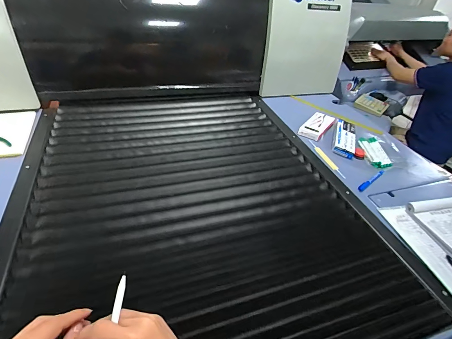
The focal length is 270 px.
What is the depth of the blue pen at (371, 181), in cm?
75.4
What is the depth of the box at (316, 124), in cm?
96.0
